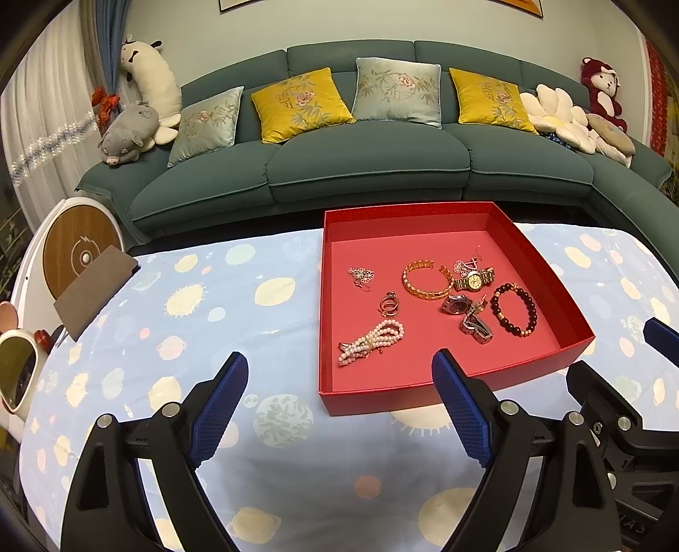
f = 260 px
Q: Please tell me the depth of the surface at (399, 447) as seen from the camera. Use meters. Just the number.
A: 0.166
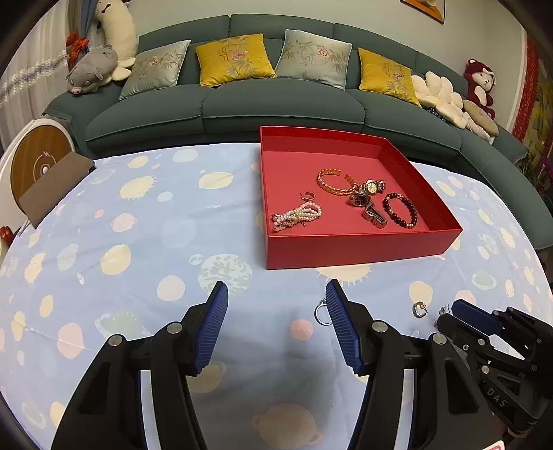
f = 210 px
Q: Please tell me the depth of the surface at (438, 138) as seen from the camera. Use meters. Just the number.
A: 0.808
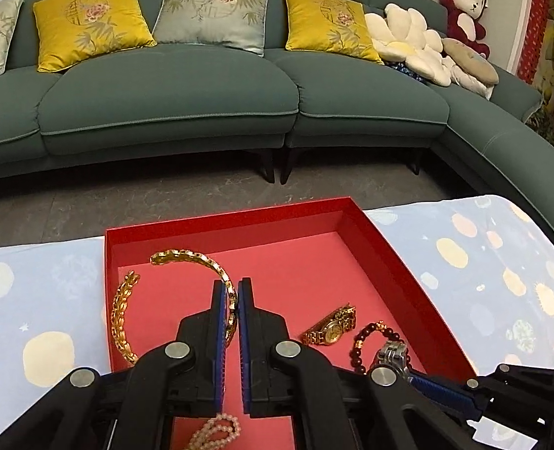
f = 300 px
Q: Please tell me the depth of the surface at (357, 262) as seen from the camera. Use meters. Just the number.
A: 0.312
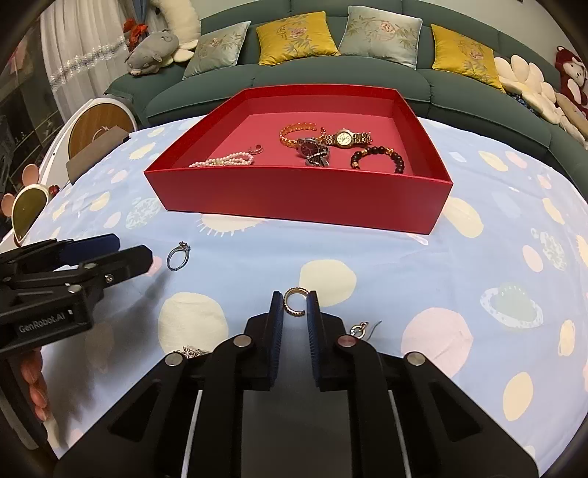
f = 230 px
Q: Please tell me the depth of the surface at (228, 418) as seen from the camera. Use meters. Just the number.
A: 0.044
